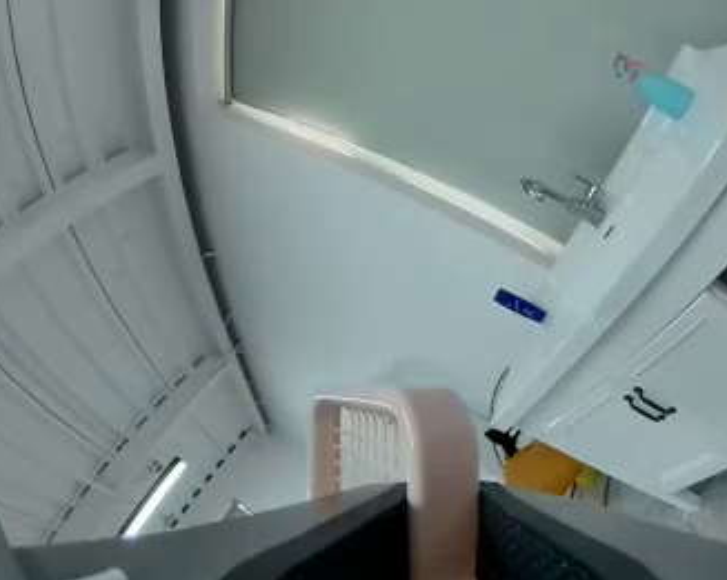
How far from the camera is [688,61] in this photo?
1.638 feet

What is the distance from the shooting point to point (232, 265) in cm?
230.2

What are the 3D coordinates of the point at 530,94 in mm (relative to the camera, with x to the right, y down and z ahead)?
(478, -623, 888)

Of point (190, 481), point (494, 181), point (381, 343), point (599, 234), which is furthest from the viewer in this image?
point (190, 481)

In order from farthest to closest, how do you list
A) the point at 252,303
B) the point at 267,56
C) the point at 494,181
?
the point at 252,303
the point at 267,56
the point at 494,181

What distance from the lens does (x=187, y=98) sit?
64.02 inches

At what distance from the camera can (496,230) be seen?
1.123 metres

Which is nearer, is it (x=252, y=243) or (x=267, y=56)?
(x=267, y=56)

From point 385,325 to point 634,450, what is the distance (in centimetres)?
124.0

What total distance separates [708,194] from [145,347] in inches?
118.82

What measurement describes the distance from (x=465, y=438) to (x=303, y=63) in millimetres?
1598

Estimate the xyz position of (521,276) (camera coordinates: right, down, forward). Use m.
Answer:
(0.541, -0.055, 1.081)

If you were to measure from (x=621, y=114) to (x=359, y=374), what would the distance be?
1909 mm

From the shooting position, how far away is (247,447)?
14.053 ft

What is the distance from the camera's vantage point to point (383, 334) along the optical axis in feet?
5.713

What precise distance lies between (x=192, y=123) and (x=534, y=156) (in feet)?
5.589

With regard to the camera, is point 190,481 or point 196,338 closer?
point 196,338

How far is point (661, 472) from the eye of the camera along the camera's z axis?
0.604m

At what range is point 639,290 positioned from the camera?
42.2cm

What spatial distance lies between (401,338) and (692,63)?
1546mm

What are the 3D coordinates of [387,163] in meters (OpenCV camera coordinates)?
(0.084, -0.508, 1.331)

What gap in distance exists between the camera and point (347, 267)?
1619 millimetres

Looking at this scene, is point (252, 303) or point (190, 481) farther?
point (190, 481)
